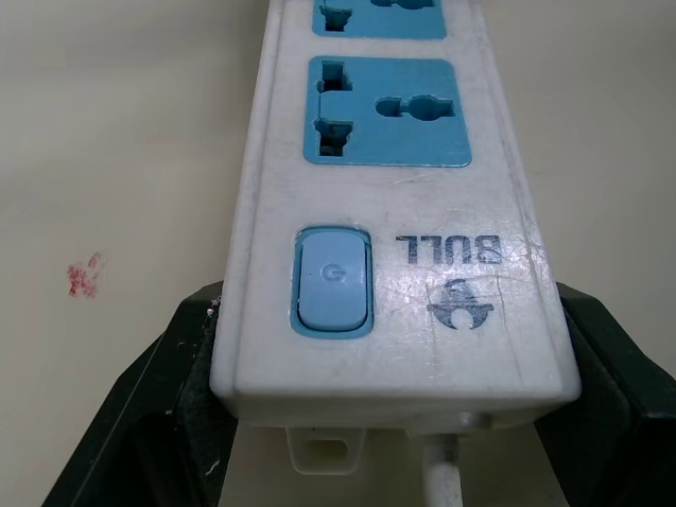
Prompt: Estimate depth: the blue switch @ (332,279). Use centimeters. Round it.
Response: 7 centimeters

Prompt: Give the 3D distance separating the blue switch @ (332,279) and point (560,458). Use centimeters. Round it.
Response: 5 centimeters

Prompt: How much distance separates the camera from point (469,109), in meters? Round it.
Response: 0.09 meters

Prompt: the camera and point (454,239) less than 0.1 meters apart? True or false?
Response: true

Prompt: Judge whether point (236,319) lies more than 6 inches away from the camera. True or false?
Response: false

